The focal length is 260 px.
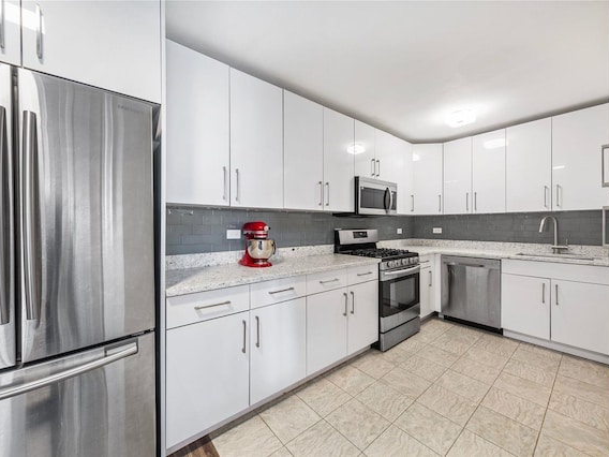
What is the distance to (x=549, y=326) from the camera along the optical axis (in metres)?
2.58

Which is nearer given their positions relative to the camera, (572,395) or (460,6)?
(460,6)

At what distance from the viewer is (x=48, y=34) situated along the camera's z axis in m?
1.02

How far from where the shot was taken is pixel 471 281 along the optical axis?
10.2 ft

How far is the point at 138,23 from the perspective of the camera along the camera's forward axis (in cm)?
123

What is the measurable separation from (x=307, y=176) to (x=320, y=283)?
96cm

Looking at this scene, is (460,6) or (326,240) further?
(326,240)

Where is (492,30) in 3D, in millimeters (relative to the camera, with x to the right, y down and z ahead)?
(1168, -1226, 1621)

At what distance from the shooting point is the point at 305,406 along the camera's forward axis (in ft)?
6.06

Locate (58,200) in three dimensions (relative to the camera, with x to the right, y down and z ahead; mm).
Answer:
(-958, -110, 1026)

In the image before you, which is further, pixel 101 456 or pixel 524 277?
pixel 524 277

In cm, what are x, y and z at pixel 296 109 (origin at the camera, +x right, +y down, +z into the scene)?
(-7, -103, 228)

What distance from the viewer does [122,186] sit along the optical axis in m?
1.18

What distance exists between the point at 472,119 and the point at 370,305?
2249mm

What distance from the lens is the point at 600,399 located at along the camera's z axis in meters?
1.85

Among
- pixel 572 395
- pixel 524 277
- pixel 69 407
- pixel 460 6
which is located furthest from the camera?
pixel 524 277

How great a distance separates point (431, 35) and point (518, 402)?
2.57m

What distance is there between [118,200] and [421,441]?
2.08m

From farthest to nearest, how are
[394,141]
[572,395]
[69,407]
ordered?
[394,141]
[572,395]
[69,407]

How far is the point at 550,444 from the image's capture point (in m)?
1.50

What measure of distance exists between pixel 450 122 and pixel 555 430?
278 cm

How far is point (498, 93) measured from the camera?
240 cm

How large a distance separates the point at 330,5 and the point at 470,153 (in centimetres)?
280
